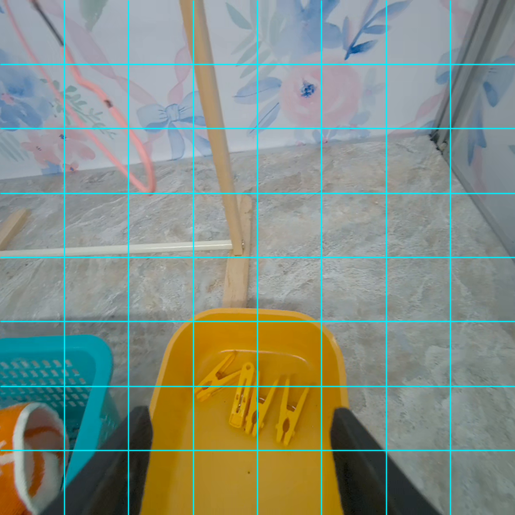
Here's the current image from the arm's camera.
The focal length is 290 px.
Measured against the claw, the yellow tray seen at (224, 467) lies left.
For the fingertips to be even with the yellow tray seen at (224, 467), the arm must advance 9.6 centimeters.
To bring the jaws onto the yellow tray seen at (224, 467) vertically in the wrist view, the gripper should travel 19.5 centimeters down.
